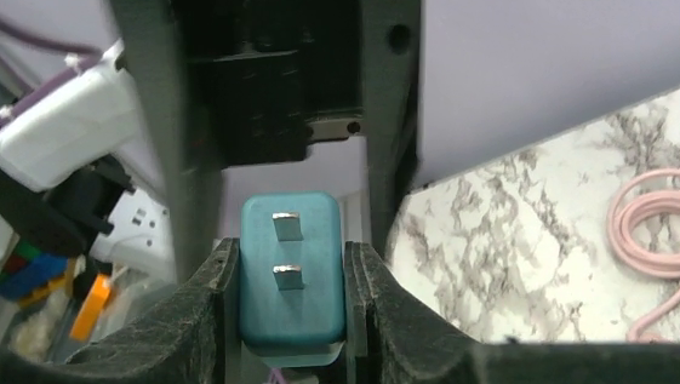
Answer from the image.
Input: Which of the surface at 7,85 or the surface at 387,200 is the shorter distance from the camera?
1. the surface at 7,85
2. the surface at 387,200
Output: 2. the surface at 387,200
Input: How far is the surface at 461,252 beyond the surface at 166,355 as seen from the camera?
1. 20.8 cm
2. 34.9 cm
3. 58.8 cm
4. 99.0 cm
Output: 3. 58.8 cm
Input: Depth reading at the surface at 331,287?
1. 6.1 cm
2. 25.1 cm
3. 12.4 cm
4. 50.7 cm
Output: 3. 12.4 cm
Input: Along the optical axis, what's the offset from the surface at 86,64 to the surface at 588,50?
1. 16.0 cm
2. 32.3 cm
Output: 2. 32.3 cm
